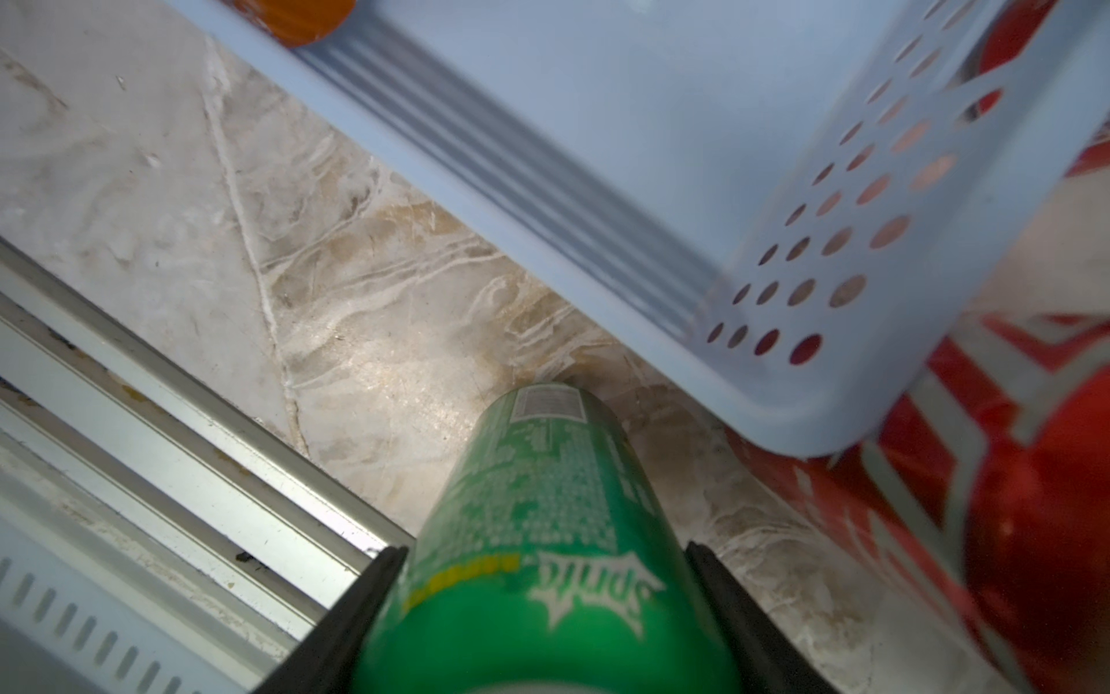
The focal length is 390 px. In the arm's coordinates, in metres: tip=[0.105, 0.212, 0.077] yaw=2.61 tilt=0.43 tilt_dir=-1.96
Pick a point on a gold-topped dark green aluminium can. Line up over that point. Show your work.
Gold-topped dark green aluminium can: at (529, 538)
Spot straight below the gripper: (559, 469)
Error right in the image: about -0.001 m
Error up in the image: about 0.023 m (measured in the arm's xy plane; from this camera angle, the point appears below the landing spot)
Image right, in the arm's axes = (cos(yaw), sin(yaw)) = (cos(2.61), sin(2.61)) = (-0.862, 0.507)
Image up, in the arm's axes = (-sin(yaw), cos(yaw)) = (-0.507, -0.862)
Move = error right * image right + error up * image up = -0.001 * (-0.862, 0.507) + 0.023 * (-0.507, -0.862) = (-0.011, -0.020) m
Goal = tip + move = (0.105, 0.212) + (-0.011, -0.020) = (0.094, 0.192) m
Distance to move = sqrt((-0.011)^2 + (-0.020)^2) = 0.023 m
Already lined up (within 0.02 m)? 0.023 >= 0.02, so no
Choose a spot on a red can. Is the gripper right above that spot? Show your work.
Red can: at (965, 502)
Spot straight below the gripper: (559, 469)
Error right in the image: about 0.068 m
Error up in the image: about 0.030 m (measured in the arm's xy plane; from this camera angle, the point appears below the landing spot)
Image right, in the arm's axes = (cos(yaw), sin(yaw)) = (cos(2.61), sin(2.61)) = (-0.862, 0.507)
Image up, in the arm's axes = (-sin(yaw), cos(yaw)) = (-0.507, -0.862)
Move = error right * image right + error up * image up = 0.068 * (-0.862, 0.507) + 0.030 * (-0.507, -0.862) = (-0.074, 0.009) m
Goal = tip + move = (0.105, 0.212) + (-0.074, 0.009) = (0.031, 0.221) m
Distance to move = sqrt((-0.074)^2 + 0.009^2) = 0.075 m
Lined up (within 0.02 m)? 0.075 >= 0.02, so no
